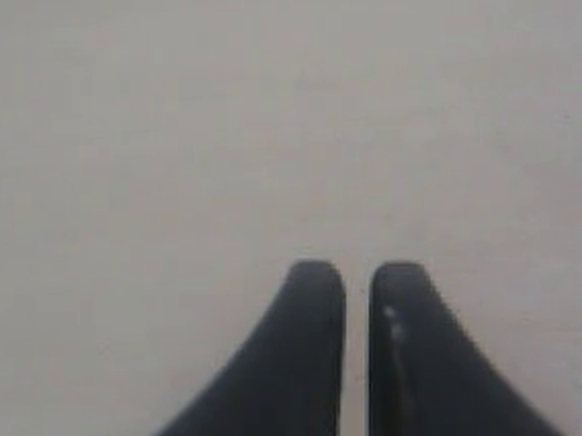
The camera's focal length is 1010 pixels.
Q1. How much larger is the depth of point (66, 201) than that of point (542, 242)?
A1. 72 millimetres

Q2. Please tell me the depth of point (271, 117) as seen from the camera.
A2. 485 millimetres

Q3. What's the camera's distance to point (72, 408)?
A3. 365 millimetres

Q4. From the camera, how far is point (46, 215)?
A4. 453 millimetres

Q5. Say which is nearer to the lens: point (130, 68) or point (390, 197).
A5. Point (390, 197)

